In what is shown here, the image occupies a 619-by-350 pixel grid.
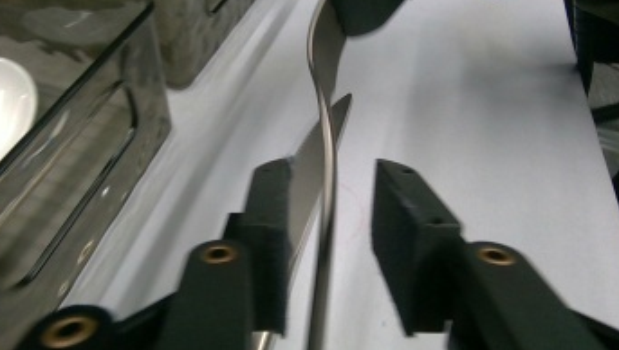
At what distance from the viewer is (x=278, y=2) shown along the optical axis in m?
0.306

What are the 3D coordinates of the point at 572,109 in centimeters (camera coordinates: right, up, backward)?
(19.0, 4.8, -28.5)

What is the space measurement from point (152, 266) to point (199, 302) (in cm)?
12.7

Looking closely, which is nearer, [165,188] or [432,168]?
[165,188]

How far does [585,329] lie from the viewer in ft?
0.180

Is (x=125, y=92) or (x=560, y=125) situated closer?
(x=125, y=92)

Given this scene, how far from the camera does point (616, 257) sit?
0.711 feet

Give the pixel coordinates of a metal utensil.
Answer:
(325, 123)

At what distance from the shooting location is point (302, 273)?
0.183m

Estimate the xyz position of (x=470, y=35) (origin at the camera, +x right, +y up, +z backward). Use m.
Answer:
(0.131, 0.114, -0.320)

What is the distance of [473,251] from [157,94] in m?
0.163

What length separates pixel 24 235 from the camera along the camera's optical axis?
0.171 metres

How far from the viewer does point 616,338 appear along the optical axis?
0.208 ft

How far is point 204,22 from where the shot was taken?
0.752ft

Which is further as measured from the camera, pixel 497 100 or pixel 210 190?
pixel 497 100

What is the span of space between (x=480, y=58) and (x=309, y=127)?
16.1 centimetres

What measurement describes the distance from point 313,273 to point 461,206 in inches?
3.72

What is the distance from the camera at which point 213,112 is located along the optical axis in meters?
0.231
